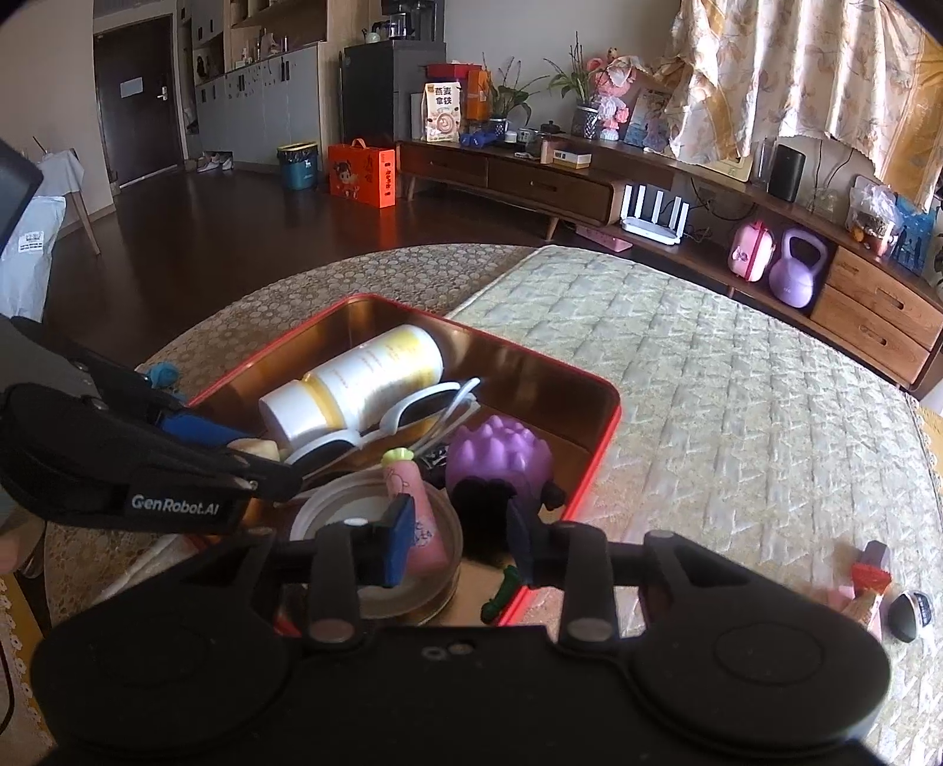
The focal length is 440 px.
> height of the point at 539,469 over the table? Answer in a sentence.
Its height is 5.0 cm.
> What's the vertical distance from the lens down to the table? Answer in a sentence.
The camera is at 20.1 cm.
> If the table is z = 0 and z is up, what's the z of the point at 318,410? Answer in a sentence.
Its height is 5.0 cm.
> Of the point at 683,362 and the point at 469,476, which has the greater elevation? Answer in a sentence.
The point at 469,476 is higher.
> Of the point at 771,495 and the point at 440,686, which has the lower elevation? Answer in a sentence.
It's the point at 771,495.
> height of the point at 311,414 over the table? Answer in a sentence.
It's 5.1 cm up.
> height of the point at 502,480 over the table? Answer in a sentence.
It's 5.0 cm up.
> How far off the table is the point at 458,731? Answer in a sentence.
Its height is 14.7 cm.
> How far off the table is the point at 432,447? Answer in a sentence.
It's 3.3 cm up.
